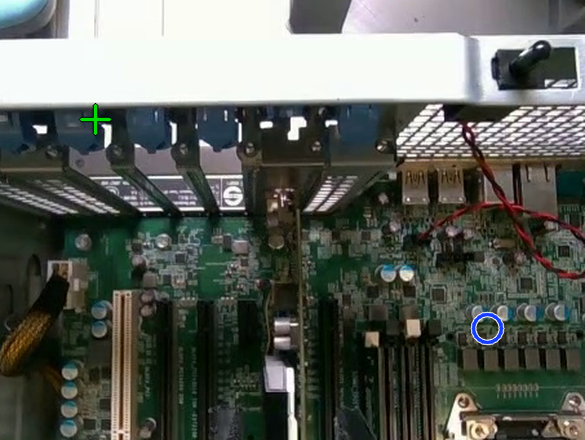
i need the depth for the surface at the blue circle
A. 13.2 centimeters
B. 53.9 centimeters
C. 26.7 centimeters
C. 26.7 centimeters
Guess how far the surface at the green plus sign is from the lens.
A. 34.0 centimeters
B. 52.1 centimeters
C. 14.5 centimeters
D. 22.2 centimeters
C. 14.5 centimeters
